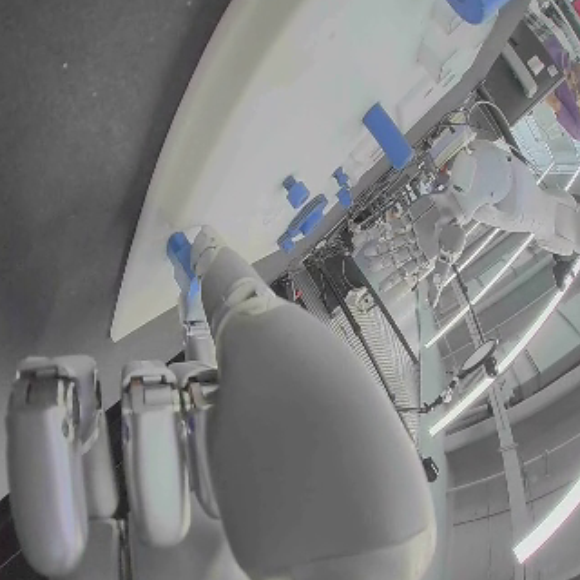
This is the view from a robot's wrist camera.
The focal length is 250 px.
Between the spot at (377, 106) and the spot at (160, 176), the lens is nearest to the spot at (160, 176).
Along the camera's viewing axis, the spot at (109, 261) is 4 inches out.
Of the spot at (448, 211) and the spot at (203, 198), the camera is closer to the spot at (203, 198).
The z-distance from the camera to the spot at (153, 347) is 11 inches.
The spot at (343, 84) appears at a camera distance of 4 inches.
